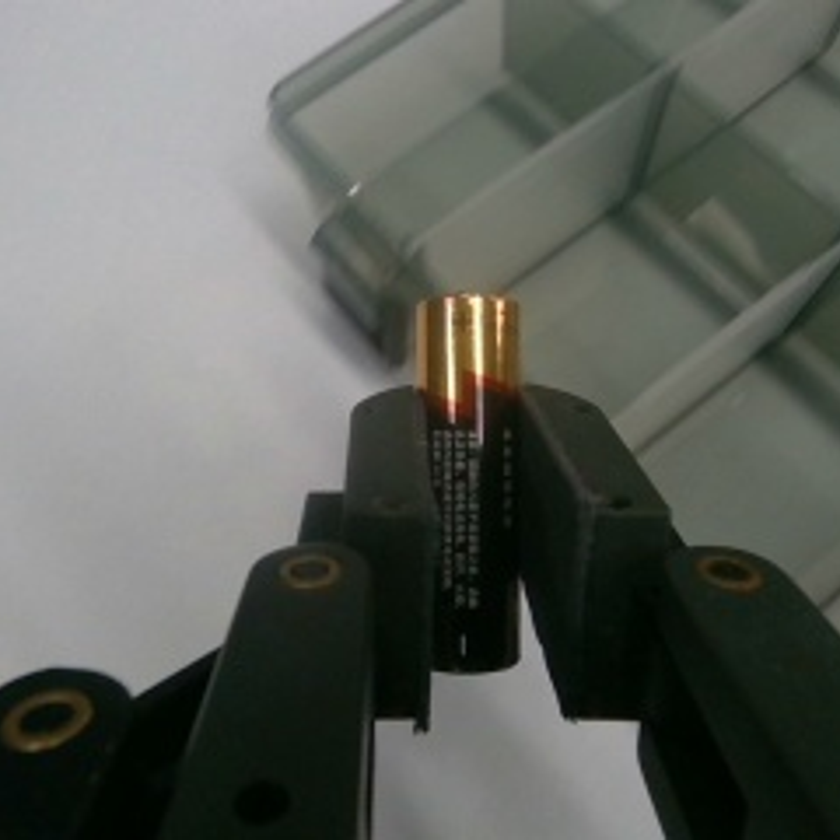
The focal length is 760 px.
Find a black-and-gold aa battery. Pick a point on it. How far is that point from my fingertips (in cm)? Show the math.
Where the fingertips would meet: at (457, 463), depth ≈ 11.2 cm
Black-and-gold aa battery: at (463, 323), depth ≈ 9.8 cm
Forward = object depth - fingertip depth = 9.8 - 11.2 = -1.4 cm
Right of the fingertips ≈ 0.0 cm
Down from the fingertips ≈ -1.9 cm
Distance = sqrt(forward^2 + right^2 + down^2) = sqrt((-1.4)^2 + 0.0^2 + (-1.9)^2) = 2.4 cm
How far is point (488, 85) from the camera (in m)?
0.197
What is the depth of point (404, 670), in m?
0.075
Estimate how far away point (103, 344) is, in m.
0.189
